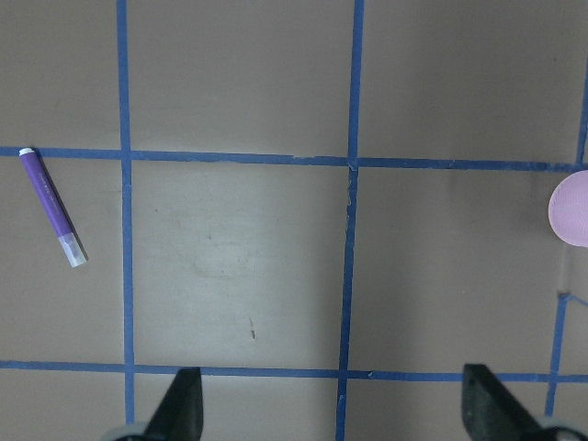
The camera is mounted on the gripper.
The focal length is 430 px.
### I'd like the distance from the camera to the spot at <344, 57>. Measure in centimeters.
43.8 cm.

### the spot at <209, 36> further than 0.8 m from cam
No.

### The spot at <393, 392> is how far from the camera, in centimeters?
51.1 cm.

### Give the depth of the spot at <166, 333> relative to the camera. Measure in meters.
0.492 m.

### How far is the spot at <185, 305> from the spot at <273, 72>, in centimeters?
27.3 cm.

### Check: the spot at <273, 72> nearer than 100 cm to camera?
Yes.

